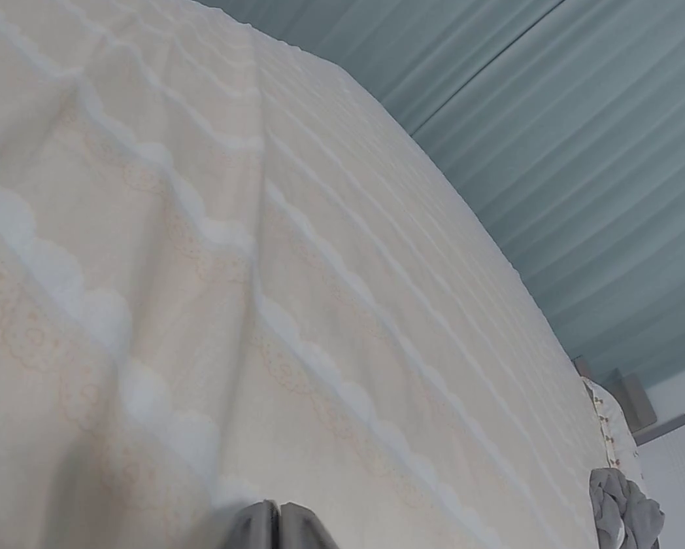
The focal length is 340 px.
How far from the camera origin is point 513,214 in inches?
53.49

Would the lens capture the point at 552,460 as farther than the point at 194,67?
Yes

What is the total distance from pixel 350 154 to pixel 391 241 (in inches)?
5.51

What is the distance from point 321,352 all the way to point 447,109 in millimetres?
1360

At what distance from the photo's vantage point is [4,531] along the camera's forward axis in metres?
0.038

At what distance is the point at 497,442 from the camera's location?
0.849ft

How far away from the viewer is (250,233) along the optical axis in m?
0.164

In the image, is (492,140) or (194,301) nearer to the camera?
(194,301)

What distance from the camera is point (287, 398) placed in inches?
5.10

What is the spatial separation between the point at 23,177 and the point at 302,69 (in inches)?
23.75

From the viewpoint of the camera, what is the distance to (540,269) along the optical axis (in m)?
1.416

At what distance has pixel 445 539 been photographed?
14.8 centimetres

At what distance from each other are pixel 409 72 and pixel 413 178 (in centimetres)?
90.2

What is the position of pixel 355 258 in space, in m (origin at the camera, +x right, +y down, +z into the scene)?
(0.009, -0.011, 0.244)

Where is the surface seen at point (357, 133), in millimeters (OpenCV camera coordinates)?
(26, -210, 505)

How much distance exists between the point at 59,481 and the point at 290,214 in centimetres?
18.7

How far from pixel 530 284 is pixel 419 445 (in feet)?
4.931

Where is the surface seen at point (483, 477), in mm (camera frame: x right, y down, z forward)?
(108, 139, 212)

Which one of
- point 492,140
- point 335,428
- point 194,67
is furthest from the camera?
point 492,140

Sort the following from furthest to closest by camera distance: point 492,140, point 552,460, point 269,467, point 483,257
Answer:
point 492,140, point 483,257, point 552,460, point 269,467

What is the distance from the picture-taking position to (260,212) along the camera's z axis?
184 mm

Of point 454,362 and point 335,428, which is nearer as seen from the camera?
point 335,428

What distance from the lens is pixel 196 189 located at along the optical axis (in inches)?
6.40
